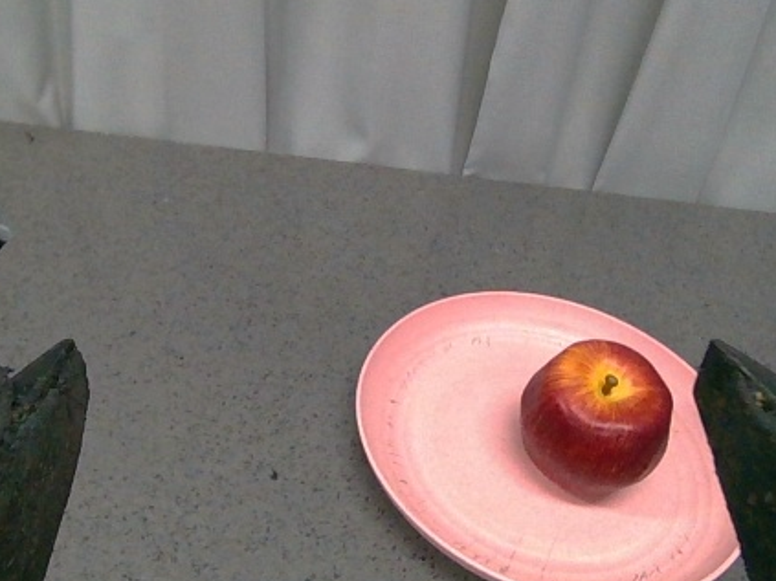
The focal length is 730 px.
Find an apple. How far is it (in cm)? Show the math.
Location: (597, 407)
Edge pixels: (543, 472), (650, 365)
Size in the image = sqrt((650 - 543)**2 + (472 - 365)**2) = 151 px
Physical size ~ 8.3 cm
Distance = focal length * physical size / size in the image = 730 * 8.3 / 151 = 40.1 cm
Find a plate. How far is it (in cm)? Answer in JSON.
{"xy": [446, 374], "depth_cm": 48.5}
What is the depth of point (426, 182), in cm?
71.4
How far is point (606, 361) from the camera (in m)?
0.40
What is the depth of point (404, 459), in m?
0.42
